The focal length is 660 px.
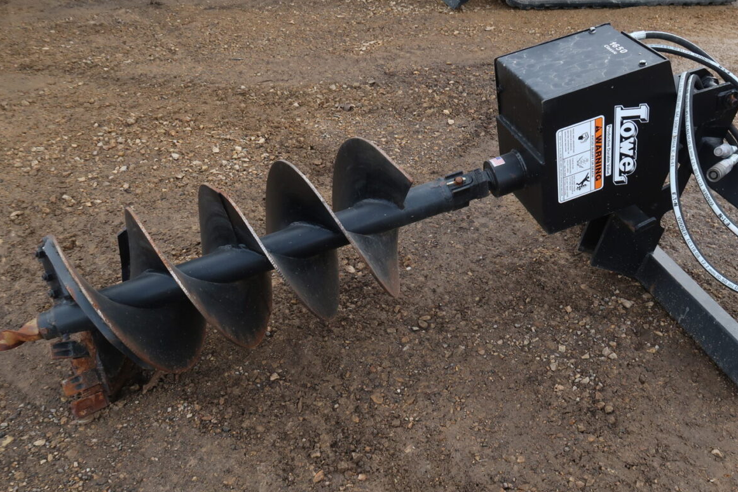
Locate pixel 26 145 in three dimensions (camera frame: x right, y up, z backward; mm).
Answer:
(-2297, 670, -4652)

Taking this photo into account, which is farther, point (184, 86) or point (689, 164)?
point (184, 86)

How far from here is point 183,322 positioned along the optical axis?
9.08ft

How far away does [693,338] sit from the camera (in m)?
3.05

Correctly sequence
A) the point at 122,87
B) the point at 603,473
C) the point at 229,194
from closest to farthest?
the point at 603,473
the point at 229,194
the point at 122,87

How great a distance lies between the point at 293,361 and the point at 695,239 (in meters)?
2.52

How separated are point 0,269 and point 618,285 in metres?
3.28

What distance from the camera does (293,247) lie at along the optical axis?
2726 mm

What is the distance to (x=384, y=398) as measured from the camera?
2.87m

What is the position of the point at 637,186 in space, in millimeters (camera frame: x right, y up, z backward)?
(1169, 260, -2789)

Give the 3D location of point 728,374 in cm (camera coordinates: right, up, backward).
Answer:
(161, -57, -281)

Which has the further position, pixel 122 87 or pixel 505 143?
pixel 122 87

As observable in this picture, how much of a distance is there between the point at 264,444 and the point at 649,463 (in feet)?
5.16

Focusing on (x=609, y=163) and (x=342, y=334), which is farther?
(x=342, y=334)

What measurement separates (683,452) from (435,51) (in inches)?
173

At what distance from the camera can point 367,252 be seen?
2.70 m

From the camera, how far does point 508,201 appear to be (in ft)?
13.6

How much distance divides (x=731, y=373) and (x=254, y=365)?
215 centimetres

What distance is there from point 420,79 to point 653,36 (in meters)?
2.77

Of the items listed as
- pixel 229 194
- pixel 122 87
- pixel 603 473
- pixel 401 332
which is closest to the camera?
pixel 603 473

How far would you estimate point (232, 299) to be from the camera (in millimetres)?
2768

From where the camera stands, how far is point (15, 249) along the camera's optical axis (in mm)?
3786

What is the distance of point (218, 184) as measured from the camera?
14.1 feet
